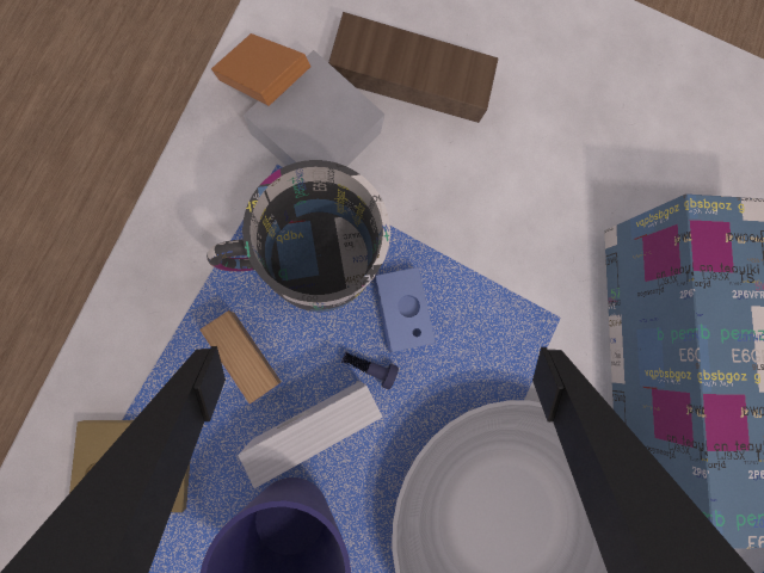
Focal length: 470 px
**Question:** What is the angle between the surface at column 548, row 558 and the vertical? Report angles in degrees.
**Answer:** 87

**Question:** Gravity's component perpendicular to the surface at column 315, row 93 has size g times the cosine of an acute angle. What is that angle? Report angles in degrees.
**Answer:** 0

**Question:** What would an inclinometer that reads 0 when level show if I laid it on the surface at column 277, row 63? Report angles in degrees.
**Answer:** 32

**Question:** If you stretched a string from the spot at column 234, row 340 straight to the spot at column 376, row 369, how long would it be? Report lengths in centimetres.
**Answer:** 10.5

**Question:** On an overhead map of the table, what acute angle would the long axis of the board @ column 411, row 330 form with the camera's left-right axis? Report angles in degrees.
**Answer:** 78

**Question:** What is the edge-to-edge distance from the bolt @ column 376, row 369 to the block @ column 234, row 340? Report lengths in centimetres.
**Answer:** 4.7

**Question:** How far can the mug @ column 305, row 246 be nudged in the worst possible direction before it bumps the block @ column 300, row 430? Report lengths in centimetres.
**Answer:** 5.6

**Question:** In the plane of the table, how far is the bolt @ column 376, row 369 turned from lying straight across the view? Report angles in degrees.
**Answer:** 23

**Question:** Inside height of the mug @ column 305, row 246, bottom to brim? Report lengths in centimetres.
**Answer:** 8.8

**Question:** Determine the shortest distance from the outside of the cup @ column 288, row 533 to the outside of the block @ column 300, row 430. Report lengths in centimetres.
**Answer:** 0.5

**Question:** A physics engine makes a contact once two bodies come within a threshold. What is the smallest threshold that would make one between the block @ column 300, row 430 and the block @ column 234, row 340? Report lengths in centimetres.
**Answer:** 2.4

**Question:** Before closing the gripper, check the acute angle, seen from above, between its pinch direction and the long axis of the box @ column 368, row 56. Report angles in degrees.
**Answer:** 13

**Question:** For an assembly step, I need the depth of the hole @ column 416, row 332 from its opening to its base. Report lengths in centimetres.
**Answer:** 1.1

